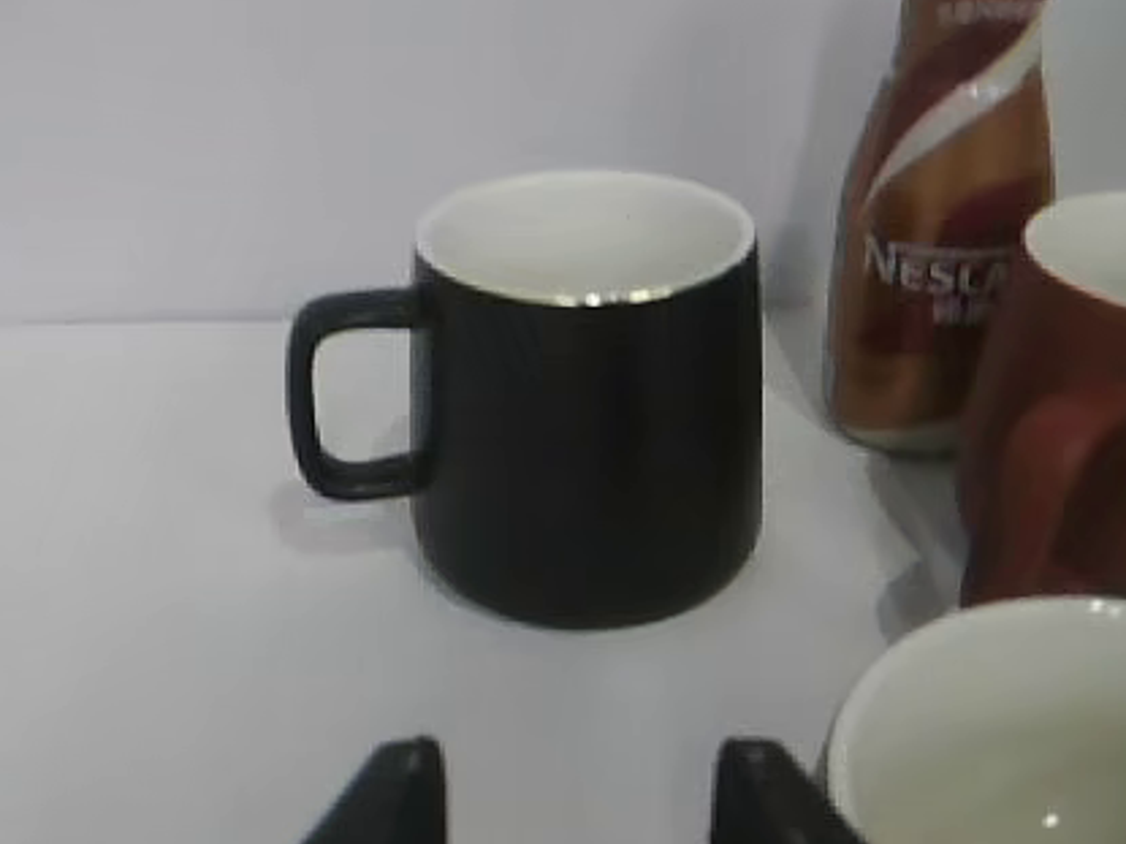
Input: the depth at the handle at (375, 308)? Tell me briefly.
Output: About 307mm.
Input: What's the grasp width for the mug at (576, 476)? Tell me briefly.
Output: Maybe 111mm.
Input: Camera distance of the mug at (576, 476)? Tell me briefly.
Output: Depth: 296mm.
